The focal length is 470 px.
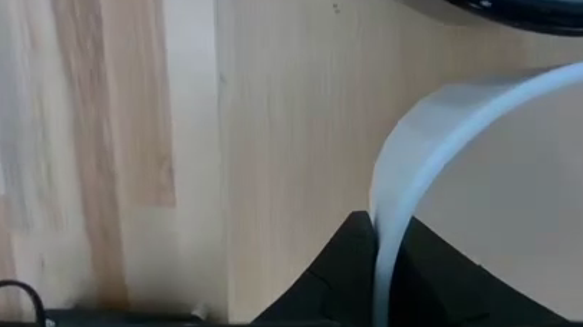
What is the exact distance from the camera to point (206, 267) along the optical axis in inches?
13.99

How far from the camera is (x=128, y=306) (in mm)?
373

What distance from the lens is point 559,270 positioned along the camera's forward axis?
0.129m

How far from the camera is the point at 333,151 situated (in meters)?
0.170

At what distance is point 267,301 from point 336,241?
0.111 m

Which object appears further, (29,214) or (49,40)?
(29,214)

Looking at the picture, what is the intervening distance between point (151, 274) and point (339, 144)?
24.7cm

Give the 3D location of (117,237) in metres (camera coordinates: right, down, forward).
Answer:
(-0.129, 0.055, 0.361)

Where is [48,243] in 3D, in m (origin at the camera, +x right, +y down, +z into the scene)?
(-0.184, 0.060, 0.371)

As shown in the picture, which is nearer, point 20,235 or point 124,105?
point 124,105

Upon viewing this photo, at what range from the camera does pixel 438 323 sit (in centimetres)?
6.4

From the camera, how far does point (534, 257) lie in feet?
0.424

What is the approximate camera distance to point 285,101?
0.554 feet

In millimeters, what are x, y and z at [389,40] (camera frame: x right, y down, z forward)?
(34, -43, 158)

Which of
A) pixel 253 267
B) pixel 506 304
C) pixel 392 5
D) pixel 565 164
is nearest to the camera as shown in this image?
pixel 506 304

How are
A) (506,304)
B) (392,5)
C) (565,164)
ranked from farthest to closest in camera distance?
1. (392,5)
2. (565,164)
3. (506,304)

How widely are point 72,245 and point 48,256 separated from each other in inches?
0.89

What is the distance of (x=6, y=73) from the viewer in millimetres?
345

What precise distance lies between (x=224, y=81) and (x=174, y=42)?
0.167m

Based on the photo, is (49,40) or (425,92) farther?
(49,40)

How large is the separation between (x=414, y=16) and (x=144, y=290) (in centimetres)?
30.1

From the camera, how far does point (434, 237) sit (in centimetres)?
8.8

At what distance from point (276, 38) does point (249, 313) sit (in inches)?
4.28
